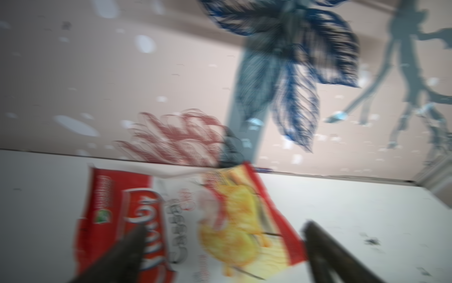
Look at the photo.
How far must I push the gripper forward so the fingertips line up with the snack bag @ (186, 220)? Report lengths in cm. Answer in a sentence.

Along the gripper's pointing direction, the snack bag @ (186, 220) lies ahead of the fingertips by 7.3 cm.

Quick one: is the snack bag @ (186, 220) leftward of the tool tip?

yes

